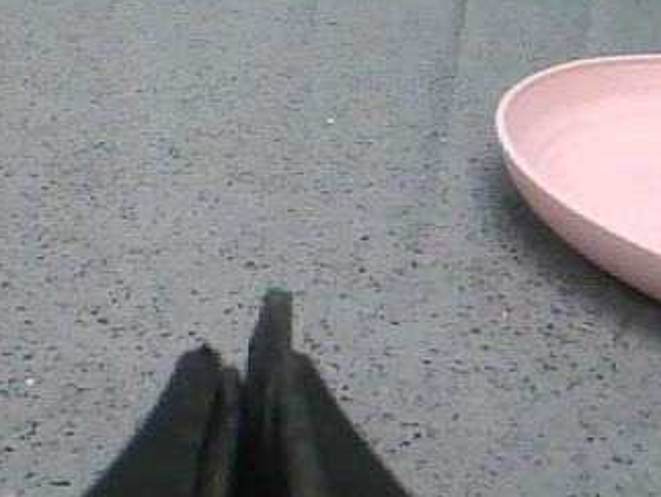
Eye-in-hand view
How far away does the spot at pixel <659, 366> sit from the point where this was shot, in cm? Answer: 26.9 centimeters
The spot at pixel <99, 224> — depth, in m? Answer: 0.311 meters
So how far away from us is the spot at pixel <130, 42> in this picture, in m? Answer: 0.470 meters
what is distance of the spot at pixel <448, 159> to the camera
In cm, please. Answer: 37.6 centimeters
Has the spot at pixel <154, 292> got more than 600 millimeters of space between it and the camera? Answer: No
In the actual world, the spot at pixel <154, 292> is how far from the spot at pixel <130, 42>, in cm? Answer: 22.6 centimeters
